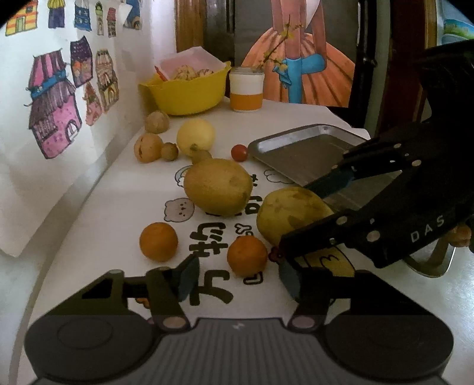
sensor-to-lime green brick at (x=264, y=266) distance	Not found.
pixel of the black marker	No black marker visible.
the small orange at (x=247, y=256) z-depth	0.149 metres.
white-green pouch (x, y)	Not in view.
